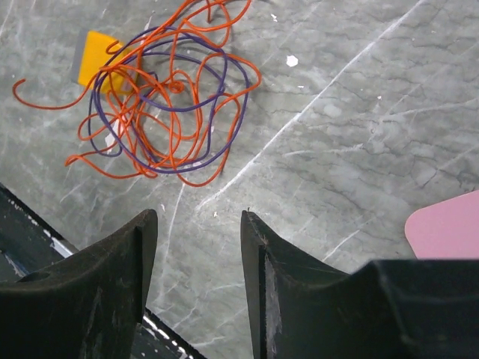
The side-to-side move that centers the gripper on the pink clipboard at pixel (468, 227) is 5.3 inches to the right.
